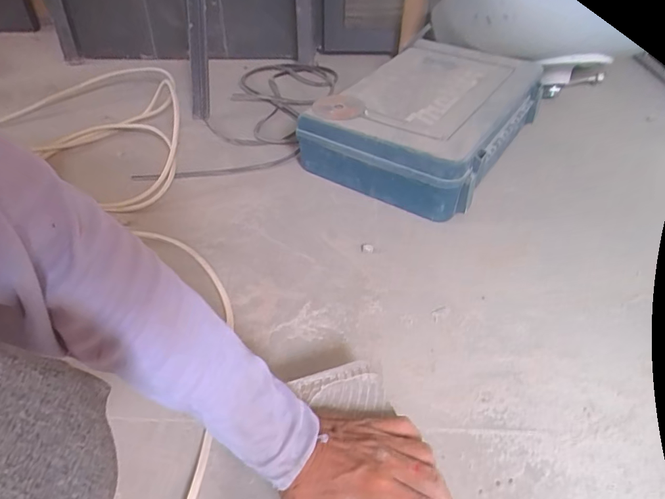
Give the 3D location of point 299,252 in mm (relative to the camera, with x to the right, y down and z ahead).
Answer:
(-51, 5, 663)

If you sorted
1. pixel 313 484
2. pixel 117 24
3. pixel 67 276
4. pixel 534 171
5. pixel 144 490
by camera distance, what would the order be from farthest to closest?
pixel 117 24 > pixel 534 171 > pixel 144 490 > pixel 313 484 > pixel 67 276

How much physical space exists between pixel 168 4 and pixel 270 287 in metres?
0.883

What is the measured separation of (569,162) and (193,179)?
70.2 centimetres

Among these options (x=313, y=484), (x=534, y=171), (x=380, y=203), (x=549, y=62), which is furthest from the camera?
(x=549, y=62)

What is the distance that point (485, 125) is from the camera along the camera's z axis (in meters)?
0.705

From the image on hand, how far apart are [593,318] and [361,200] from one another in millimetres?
388

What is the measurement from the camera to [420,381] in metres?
0.501

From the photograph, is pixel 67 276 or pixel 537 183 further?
pixel 537 183

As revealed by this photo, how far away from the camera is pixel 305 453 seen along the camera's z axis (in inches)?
13.39

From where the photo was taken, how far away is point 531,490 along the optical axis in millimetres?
418

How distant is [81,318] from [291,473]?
0.636 feet

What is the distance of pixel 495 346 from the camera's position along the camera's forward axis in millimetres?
536

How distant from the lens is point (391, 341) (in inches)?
21.37

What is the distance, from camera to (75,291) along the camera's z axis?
0.252 m

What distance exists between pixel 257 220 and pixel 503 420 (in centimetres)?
46.5

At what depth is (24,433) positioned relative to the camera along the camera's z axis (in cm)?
14.5

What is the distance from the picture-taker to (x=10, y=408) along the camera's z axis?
0.145 m

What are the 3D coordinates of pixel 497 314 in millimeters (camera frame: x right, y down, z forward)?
(216, 85, 570)

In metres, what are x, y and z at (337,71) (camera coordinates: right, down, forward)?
(0.013, -0.456, 1.116)

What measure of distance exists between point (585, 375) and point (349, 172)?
45.6 cm

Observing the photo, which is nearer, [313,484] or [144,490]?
[313,484]

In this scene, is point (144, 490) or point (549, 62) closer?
point (144, 490)
